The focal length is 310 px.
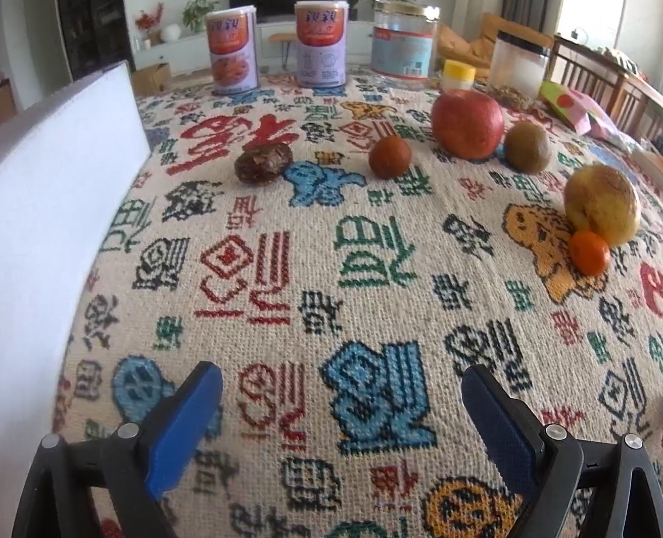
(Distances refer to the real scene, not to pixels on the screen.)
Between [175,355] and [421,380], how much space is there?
113 millimetres

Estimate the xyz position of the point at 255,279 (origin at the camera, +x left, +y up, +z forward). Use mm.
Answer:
(40, -5, 159)

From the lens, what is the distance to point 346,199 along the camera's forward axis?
0.20 meters

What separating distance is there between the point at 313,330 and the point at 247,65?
354mm

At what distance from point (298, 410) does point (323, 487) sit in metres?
0.03

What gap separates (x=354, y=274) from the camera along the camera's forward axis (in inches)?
6.36

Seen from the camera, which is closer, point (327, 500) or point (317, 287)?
point (327, 500)

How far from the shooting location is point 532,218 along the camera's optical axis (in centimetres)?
19.5

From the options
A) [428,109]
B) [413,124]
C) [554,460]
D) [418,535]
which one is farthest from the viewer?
[428,109]

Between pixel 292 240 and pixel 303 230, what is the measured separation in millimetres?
10

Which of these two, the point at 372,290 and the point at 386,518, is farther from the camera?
the point at 372,290

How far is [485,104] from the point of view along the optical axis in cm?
20.6

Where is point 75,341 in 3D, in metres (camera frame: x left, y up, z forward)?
(0.146, -0.040, 0.130)

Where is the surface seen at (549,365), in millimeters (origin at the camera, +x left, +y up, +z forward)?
(-111, -48, 125)

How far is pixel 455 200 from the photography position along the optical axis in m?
0.20

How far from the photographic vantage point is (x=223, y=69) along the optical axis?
319mm

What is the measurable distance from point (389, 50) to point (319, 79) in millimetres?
100

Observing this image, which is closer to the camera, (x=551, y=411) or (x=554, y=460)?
(x=554, y=460)

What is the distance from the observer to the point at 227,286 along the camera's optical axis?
6.14 inches

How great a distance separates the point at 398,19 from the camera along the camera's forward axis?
0.956ft

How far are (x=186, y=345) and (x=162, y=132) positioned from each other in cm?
26.6

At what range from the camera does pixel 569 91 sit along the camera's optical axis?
1.100 ft

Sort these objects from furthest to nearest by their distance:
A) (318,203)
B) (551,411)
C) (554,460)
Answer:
(318,203) > (551,411) > (554,460)
